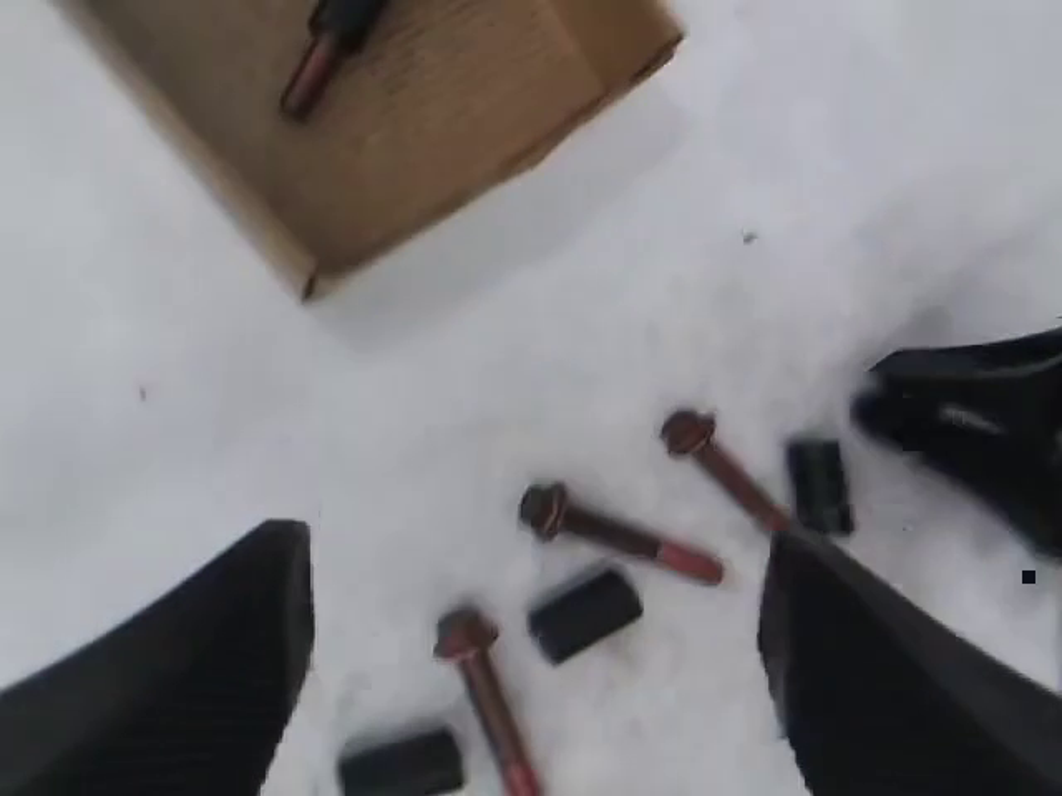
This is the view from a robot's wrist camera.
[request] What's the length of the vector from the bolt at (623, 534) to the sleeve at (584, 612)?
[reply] 1.1 inches
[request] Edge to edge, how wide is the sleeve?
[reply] 0.8 inches
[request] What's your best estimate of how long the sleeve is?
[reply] 1.4 inches
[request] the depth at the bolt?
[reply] 10.3 inches
